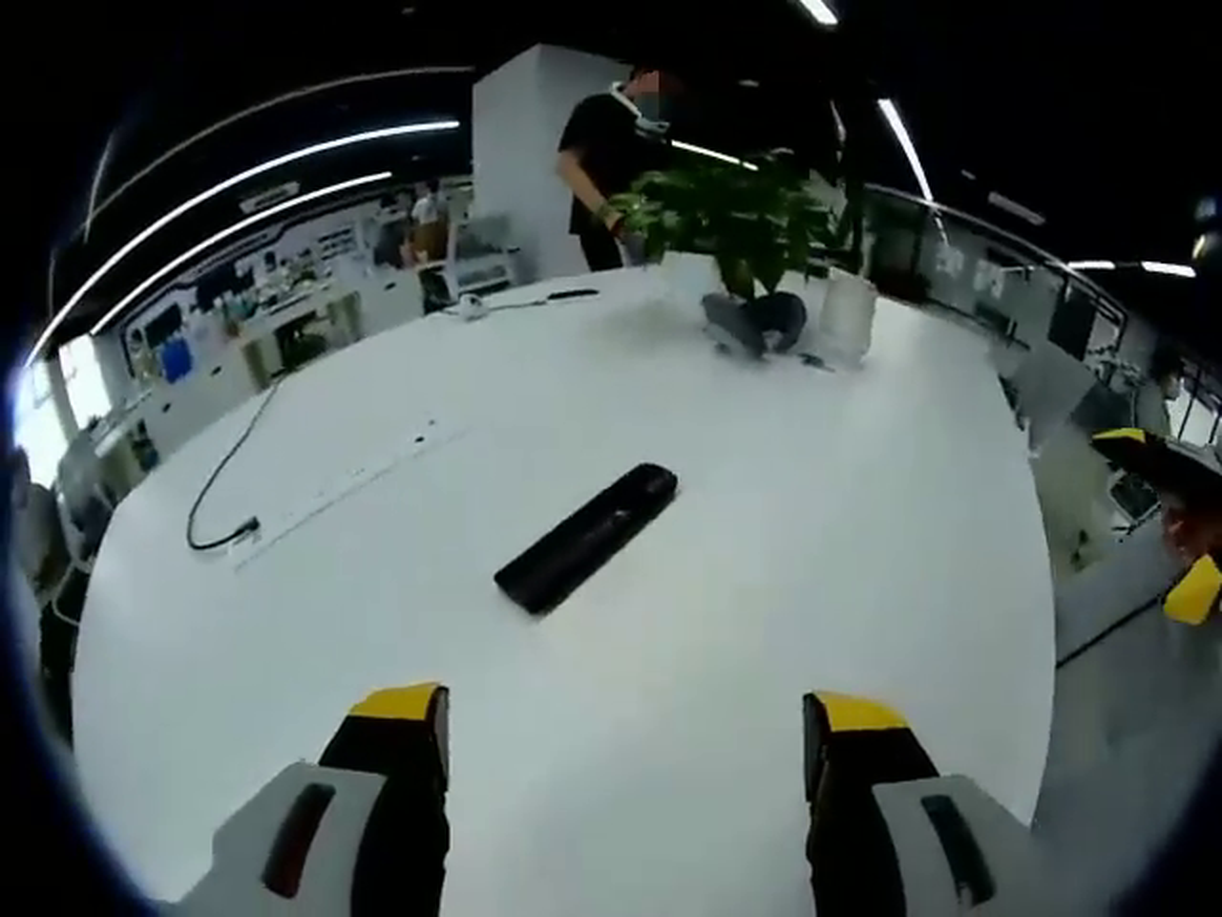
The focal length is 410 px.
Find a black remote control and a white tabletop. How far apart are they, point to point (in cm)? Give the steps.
Black remote control: pixel (587, 537), depth ≈ 25.8 cm
White tabletop: pixel (858, 574), depth ≈ 24.5 cm
Gap in the image plane ≈ 18.8 cm
Depth gap = 25.8 - 24.5 = 1.3 cm
Straight-line distance = √(gap in the image plane² + depth gap²) = √(18.8² + 1.3²) = 18.8 cm
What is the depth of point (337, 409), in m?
0.444
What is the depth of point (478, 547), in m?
0.266
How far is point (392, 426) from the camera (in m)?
0.399
